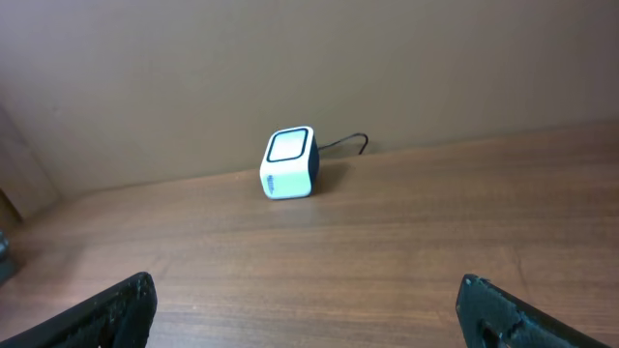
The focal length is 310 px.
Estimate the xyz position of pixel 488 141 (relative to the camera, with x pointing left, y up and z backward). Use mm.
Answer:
(-315, 55, -539)

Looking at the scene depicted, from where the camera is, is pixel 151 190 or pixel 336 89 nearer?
pixel 336 89

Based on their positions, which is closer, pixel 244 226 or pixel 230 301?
pixel 230 301

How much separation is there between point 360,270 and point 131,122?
0.66m

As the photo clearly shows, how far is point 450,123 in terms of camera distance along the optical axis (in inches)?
22.38

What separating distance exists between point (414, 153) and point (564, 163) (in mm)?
216

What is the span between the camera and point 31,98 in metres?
0.78

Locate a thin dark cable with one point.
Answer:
(340, 140)

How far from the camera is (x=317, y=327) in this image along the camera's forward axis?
0.30m

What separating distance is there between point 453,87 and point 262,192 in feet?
1.27

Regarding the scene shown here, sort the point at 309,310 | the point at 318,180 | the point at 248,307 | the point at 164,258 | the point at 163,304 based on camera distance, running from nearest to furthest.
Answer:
the point at 309,310 < the point at 248,307 < the point at 163,304 < the point at 164,258 < the point at 318,180

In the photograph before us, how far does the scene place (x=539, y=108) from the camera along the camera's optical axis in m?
0.52

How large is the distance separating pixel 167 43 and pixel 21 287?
504 millimetres

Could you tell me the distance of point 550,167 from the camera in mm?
426

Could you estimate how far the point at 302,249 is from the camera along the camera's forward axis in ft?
1.35

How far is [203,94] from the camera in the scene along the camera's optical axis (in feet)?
2.17

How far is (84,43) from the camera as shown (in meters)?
0.67

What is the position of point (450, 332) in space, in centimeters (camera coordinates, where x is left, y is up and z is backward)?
(-12.1, -13.4, -26.2)
